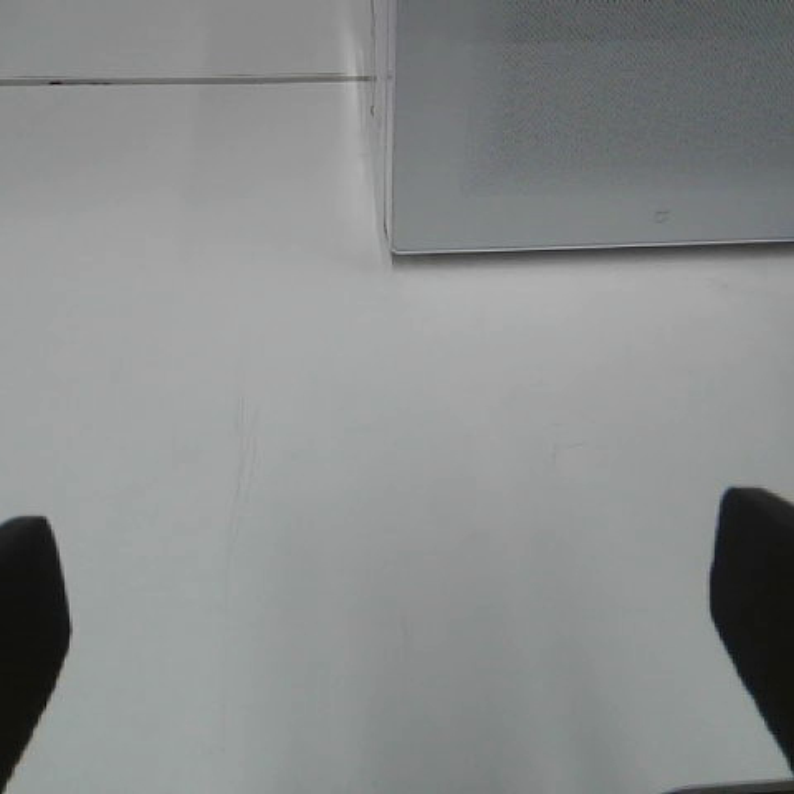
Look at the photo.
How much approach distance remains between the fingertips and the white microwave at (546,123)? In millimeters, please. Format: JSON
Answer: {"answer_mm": 368}
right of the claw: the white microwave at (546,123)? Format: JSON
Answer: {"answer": true}
